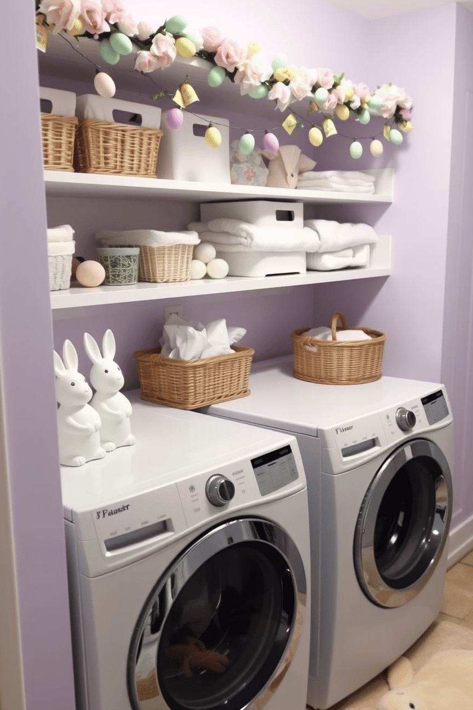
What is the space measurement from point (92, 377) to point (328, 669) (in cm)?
111

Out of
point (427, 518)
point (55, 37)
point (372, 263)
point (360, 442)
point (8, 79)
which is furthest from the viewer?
point (372, 263)

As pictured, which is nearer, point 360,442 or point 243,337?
point 360,442

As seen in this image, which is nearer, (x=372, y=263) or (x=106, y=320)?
(x=106, y=320)

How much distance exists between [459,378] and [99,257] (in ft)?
5.50

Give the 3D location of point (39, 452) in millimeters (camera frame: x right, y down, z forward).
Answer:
(-369, 183, 1310)

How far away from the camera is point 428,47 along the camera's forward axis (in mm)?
2627

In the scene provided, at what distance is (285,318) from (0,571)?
1933mm

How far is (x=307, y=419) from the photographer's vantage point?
6.80 ft

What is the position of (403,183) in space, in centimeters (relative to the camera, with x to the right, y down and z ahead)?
(66, -68, 276)

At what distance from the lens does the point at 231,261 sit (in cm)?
235

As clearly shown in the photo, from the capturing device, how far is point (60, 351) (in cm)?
215

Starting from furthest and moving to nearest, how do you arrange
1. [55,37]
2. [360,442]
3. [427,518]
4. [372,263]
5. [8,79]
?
[372,263]
[427,518]
[360,442]
[55,37]
[8,79]

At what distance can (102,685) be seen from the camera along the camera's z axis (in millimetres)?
1460

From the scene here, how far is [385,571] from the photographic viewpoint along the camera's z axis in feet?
7.48

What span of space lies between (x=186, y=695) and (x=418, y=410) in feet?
3.81

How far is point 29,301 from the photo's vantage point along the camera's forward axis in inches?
49.6

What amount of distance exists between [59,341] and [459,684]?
166cm

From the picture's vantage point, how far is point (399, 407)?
2.26 m

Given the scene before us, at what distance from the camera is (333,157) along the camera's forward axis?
292 cm

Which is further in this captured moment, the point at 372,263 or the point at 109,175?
the point at 372,263

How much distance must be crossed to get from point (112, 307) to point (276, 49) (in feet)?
3.62

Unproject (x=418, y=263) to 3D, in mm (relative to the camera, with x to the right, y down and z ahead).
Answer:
(723, -365, 2763)
